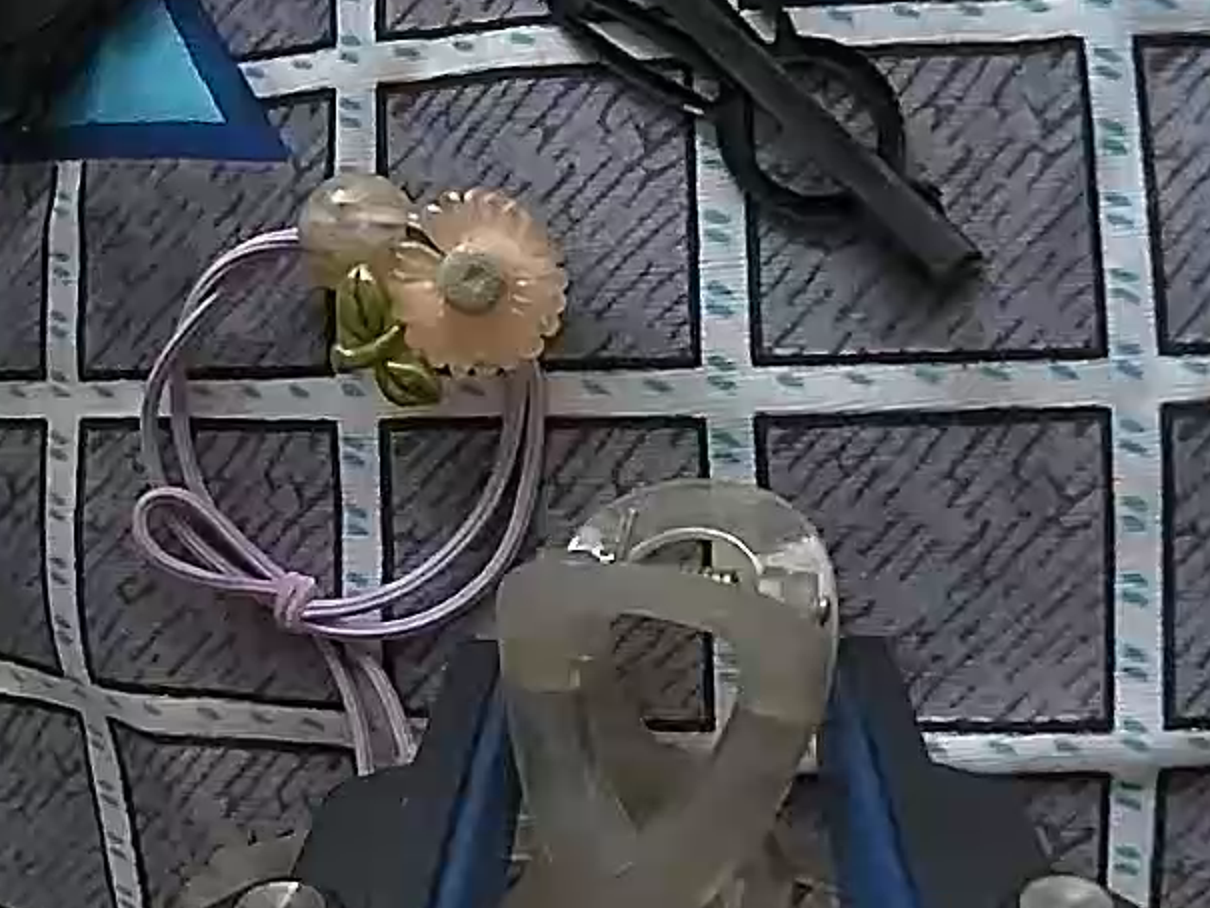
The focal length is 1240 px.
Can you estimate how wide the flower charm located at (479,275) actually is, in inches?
Around 0.7 in, I'd say.

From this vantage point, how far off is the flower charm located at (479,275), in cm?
12.6 cm.

